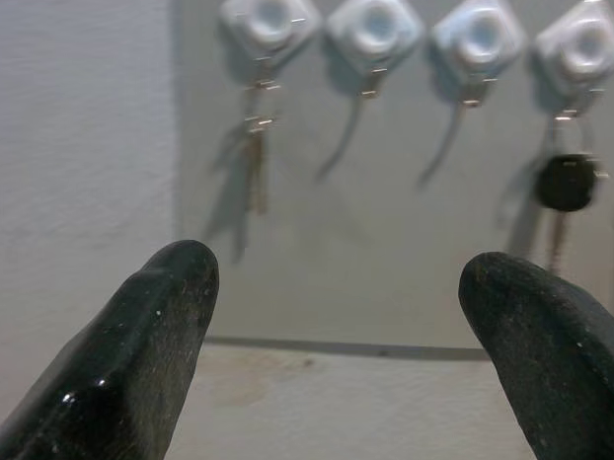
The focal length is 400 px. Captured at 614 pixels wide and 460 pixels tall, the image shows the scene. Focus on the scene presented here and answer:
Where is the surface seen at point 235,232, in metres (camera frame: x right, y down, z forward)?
(-0.044, 0.002, 0.245)

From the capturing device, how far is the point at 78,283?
255mm

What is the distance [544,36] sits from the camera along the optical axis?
22.1cm

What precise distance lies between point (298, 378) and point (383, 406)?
6.5cm

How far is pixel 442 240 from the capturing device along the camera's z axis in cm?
25.0

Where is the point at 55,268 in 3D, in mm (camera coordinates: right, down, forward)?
(-160, 25, 252)

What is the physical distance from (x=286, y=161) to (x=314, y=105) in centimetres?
3.6

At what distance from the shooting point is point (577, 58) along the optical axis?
0.220 meters

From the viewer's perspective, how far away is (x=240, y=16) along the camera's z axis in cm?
21.1

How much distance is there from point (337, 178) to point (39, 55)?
180 millimetres

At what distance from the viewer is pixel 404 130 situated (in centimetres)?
23.3

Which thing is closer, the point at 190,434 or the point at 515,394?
the point at 515,394

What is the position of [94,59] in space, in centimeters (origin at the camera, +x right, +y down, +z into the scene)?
(-11.9, -9.6, 22.1)

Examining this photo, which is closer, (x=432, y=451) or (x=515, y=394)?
(x=515, y=394)

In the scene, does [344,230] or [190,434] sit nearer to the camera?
[344,230]

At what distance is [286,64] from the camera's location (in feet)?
0.729

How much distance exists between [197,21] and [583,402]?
0.770 ft

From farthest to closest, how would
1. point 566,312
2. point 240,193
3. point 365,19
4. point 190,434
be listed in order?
point 190,434, point 240,193, point 365,19, point 566,312

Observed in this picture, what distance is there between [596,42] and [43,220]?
13.39 inches

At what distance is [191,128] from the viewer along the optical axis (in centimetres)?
23.1

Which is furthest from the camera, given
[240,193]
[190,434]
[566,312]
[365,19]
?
[190,434]

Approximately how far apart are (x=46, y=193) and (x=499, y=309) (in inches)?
10.06

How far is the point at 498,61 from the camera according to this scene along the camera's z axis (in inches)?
8.74
